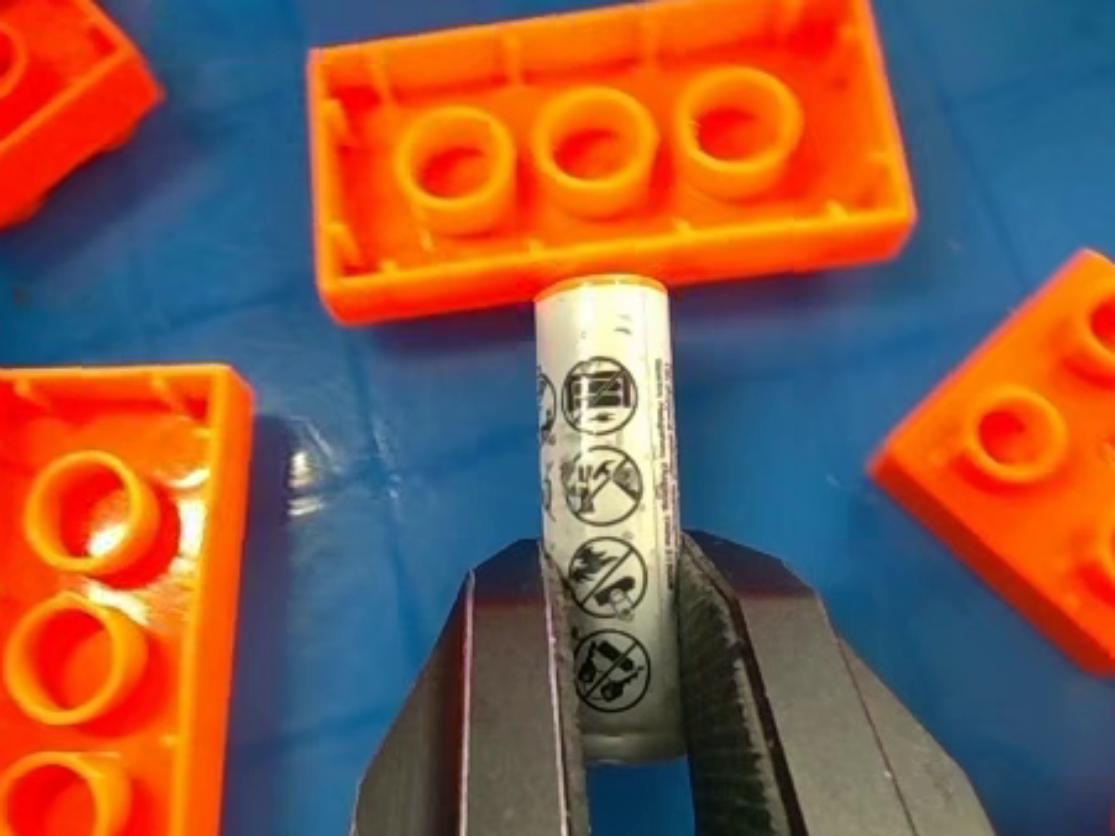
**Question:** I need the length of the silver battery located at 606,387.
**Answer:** Somewhere around 49 mm.

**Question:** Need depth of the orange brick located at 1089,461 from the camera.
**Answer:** 100 mm, roughly.

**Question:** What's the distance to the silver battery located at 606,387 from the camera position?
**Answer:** That's 100 mm.

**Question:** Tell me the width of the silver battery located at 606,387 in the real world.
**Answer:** About 13 mm.

